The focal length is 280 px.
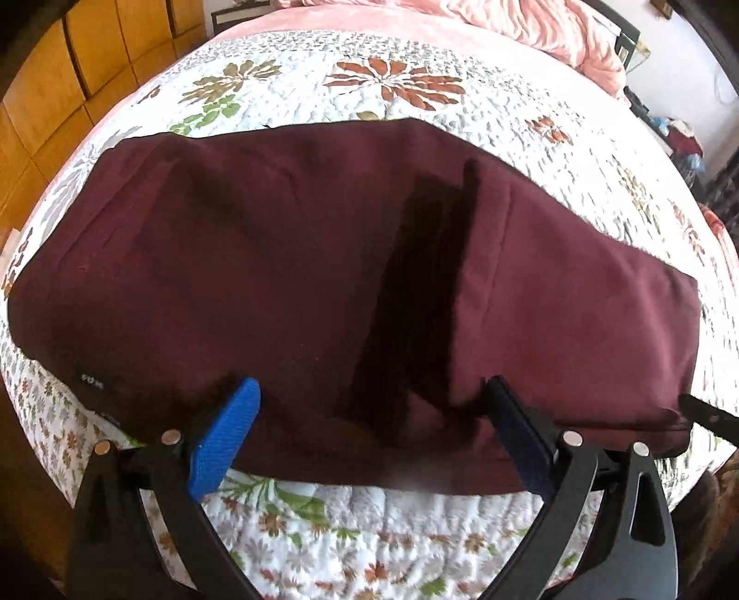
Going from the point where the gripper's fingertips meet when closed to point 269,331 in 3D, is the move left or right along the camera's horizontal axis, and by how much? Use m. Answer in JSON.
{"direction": "left", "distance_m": 0.044}

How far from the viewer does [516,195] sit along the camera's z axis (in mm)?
125

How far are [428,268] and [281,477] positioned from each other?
0.114m

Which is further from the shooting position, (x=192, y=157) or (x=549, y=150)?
(x=549, y=150)

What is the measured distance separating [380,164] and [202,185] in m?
0.108

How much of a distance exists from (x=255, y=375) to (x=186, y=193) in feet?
0.394

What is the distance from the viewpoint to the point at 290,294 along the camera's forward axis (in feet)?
0.410

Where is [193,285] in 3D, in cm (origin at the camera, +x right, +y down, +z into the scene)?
(-8.8, -0.9, 12.1)

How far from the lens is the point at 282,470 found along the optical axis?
0.334 ft

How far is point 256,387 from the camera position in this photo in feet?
0.331

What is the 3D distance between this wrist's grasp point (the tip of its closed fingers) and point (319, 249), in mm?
65

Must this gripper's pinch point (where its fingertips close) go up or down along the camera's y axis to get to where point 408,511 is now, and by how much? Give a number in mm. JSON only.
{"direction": "down", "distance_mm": 62}

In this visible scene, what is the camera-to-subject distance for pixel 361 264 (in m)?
0.132

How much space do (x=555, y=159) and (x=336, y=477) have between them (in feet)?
1.108

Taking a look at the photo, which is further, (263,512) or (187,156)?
(187,156)

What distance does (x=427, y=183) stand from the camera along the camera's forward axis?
0.146 metres

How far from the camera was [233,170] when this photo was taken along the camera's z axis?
14.1 centimetres

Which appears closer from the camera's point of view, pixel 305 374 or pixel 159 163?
pixel 305 374

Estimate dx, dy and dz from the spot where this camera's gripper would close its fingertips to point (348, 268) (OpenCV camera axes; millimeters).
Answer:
(-11, -51, 1)

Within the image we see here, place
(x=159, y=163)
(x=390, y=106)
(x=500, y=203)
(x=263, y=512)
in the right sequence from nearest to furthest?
(x=263, y=512) → (x=500, y=203) → (x=159, y=163) → (x=390, y=106)

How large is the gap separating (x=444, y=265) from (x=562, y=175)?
22.4 cm

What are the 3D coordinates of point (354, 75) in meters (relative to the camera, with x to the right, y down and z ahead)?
(-0.020, -0.264, 0.248)

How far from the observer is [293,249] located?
0.131 meters

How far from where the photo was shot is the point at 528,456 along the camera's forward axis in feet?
0.224

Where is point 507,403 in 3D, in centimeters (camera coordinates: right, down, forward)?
(4.7, 3.4, 8.6)

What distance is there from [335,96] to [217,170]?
0.510 feet

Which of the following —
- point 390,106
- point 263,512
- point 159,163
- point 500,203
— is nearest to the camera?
point 263,512
